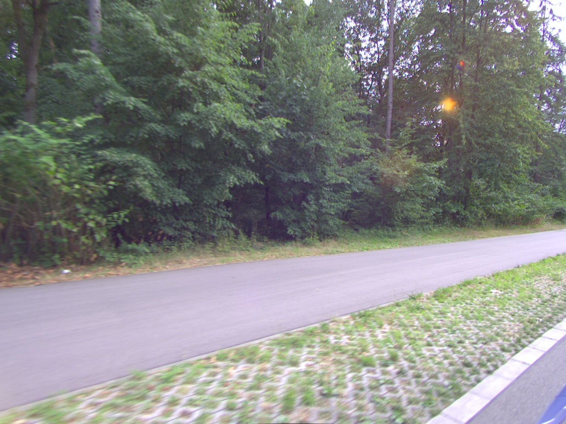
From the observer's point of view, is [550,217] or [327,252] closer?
[327,252]

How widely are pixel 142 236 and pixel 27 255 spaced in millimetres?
2316

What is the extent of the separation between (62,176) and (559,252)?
556 inches

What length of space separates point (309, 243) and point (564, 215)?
31487 mm

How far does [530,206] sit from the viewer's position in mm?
24041

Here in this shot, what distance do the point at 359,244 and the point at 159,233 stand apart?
6.21 meters

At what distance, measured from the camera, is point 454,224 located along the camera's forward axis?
18558mm

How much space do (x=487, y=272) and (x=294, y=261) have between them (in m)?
4.39

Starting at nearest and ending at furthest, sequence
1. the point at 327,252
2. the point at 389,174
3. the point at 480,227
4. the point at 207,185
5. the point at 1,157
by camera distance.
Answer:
the point at 1,157, the point at 207,185, the point at 327,252, the point at 389,174, the point at 480,227

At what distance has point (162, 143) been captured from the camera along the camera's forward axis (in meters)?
9.22

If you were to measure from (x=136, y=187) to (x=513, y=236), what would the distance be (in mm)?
17663

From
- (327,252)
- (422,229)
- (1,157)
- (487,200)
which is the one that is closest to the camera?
(1,157)

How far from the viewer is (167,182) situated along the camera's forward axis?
8372 mm

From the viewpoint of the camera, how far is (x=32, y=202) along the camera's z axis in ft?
24.4

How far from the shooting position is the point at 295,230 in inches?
449

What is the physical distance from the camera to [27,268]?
637cm

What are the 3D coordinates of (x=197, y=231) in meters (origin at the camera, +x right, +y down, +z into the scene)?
(-2.33, 0.52, 9.73)

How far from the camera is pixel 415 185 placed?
14.1 metres

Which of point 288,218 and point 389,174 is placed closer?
point 288,218

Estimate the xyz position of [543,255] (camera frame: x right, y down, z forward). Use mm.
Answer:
(7957, 1276, 10433)

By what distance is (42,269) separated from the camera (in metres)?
6.32

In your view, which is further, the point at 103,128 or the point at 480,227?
the point at 480,227

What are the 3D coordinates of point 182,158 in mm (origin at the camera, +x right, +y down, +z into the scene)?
(-2406, -1229, 8479)
